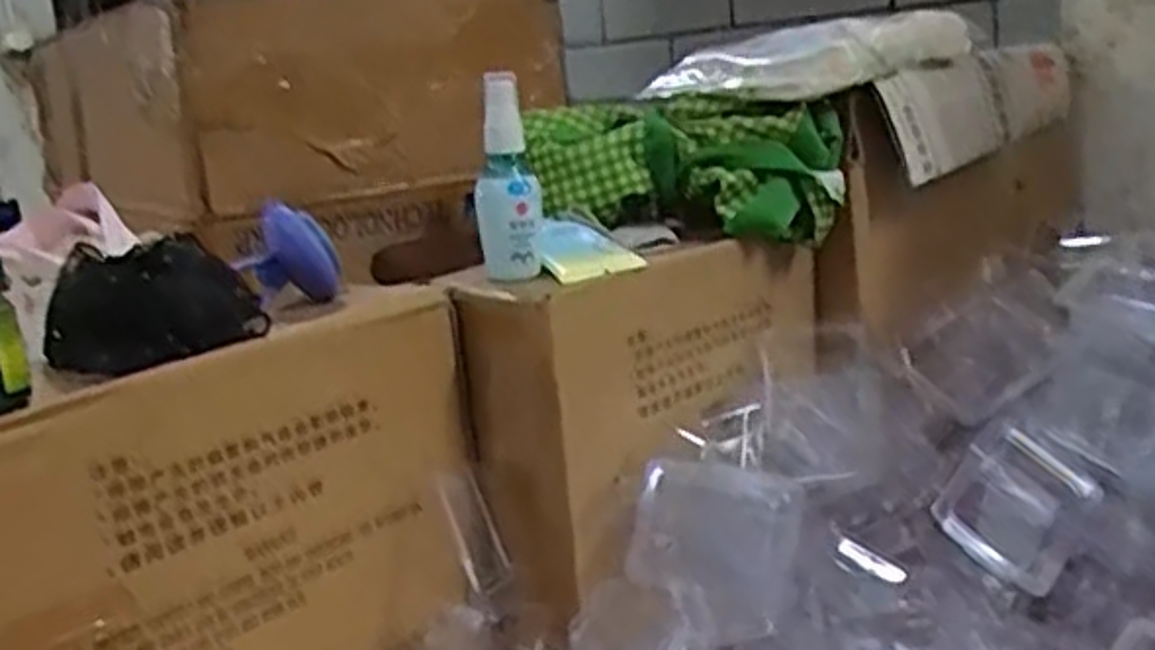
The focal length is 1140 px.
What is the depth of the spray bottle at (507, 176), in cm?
67.1
